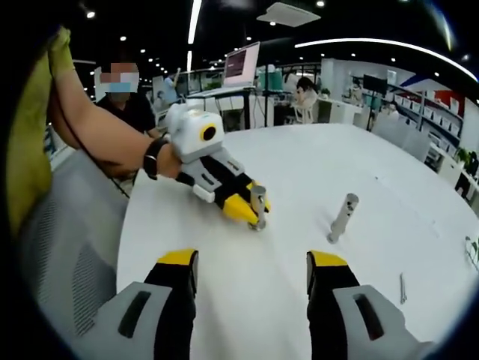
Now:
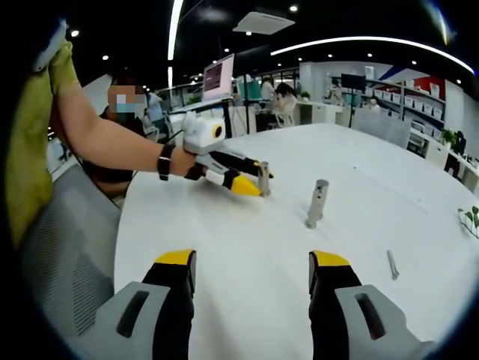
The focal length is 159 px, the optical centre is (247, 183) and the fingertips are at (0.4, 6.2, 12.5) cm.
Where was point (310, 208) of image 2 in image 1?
[335, 222]
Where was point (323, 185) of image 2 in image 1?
[353, 201]
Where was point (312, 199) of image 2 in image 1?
[339, 214]
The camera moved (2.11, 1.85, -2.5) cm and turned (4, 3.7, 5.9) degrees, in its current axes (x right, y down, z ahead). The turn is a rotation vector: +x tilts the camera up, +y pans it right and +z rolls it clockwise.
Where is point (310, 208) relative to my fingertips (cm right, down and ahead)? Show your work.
In image 1: (335, 222)
Lens distortion: too large to triangulate
Depth: about 21.3 cm
Right of the camera: about 9.1 cm
Down from the camera: about 3.6 cm
From the fingertips = (right, down, depth) - fingertips = (9.1, 3.6, 21.3) - (0.4, 6.2, 12.5) = (8.7, -2.6, 8.8) cm
Between the fingers? no
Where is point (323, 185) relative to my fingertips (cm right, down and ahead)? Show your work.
In image 1: (353, 201)
Lens distortion: too large to triangulate
Depth: about 20.5 cm
Right of the camera: about 10.7 cm
Down from the camera: about 0.3 cm
From the fingertips = (right, down, depth) - fingertips = (10.7, 0.3, 20.5) - (0.4, 6.2, 12.5) = (10.3, -5.9, 8.0) cm
Between the fingers? no
